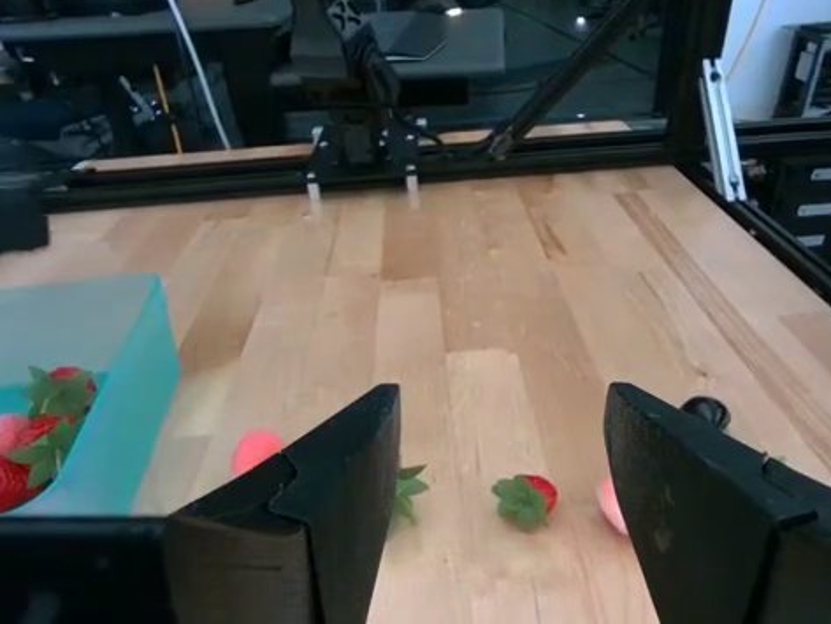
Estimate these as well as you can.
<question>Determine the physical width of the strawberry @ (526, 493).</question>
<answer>0.026 meters.</answer>
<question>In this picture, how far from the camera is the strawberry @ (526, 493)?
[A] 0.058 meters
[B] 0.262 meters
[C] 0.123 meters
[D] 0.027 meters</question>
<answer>B</answer>
